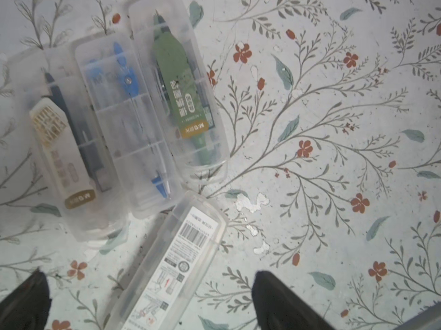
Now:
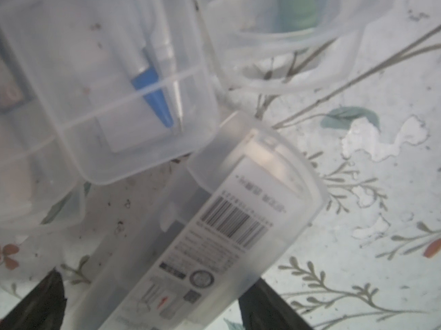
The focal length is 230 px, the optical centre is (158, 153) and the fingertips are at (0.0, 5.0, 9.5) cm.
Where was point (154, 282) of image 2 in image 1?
[162, 270]
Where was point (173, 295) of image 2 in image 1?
[171, 277]
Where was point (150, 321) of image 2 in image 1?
[161, 297]
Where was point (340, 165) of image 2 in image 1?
[237, 214]
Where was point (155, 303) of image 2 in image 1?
[163, 284]
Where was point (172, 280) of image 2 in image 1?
[170, 268]
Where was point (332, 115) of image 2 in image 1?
[228, 192]
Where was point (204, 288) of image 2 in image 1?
[185, 272]
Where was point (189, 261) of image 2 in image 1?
[177, 256]
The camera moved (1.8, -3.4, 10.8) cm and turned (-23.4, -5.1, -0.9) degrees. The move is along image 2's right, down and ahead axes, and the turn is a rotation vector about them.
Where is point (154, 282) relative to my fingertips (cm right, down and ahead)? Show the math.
Same point in image 1: (162, 270)
Lens distortion: small
Without the rotation = (162, 270) rotated by (23.4, 5.1, 0.9) degrees = (180, 168)
Shift in y = 168 − 282 = -114 px
Pixels from centre = 168 − 153 = 15 px
Depth = (focal length × move down − pixels from centre × move ahead) ÷ shift = (230 × (-3.4) − 15 × 10.8) ÷ (-114) = (-782 − 162) ÷ (-114) = -944 ÷ (-114) = 8.3 cm
Right of the camera ≈ -0.1 cm
Down from the camera ≈ 4.4 cm
From the fingertips = (right, down, depth) − fingertips = (-0.1, 4.4, 8.3) − (0.0, 5.0, 9.5) = (-0.1, -0.6, -1.2) cm
If I closed now, would that point be between the fingertips? maybe
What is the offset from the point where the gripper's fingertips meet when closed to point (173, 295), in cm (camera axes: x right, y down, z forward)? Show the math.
Same point in image 1: (171, 277)
Lens distortion: small
Without the rotation = (171, 277) rotated by (23.4, 5.1, 0.9) degrees = (188, 174)
Shift in y = 174 − 295 = -121 px
Pixels from centre = 174 − 153 = 21 px
Depth = (focal length × move down − pixels from centre × move ahead) ÷ shift = (230 × (-3.4) − 21 × 10.8) ÷ (-121) = (-782 − 226.8) ÷ (-121) = -1008.8 ÷ (-121) = 8.3 cm
Right of the camera ≈ 0.5 cm
Down from the camera ≈ 4.8 cm
From the fingertips = (right, down, depth) − fingertips = (0.5, 4.8, 8.3) − (0.0, 5.0, 9.5) = (0.5, -0.2, -1.2) cm
If I closed now, would that point be between the fingertips? yes
